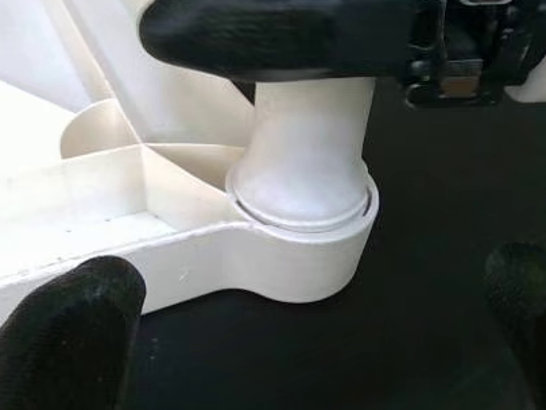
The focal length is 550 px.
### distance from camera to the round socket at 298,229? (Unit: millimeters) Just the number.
187

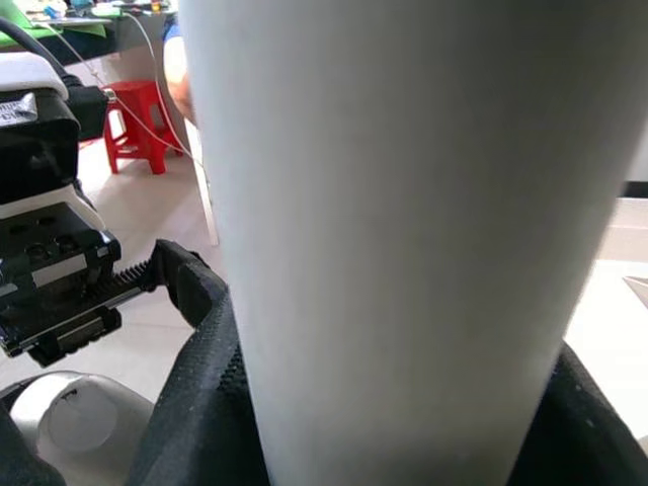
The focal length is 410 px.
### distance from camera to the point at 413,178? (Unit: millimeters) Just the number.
42

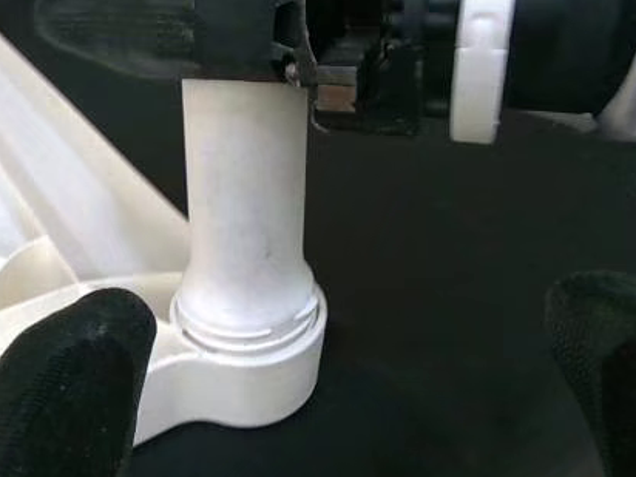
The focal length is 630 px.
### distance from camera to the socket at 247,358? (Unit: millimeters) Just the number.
209

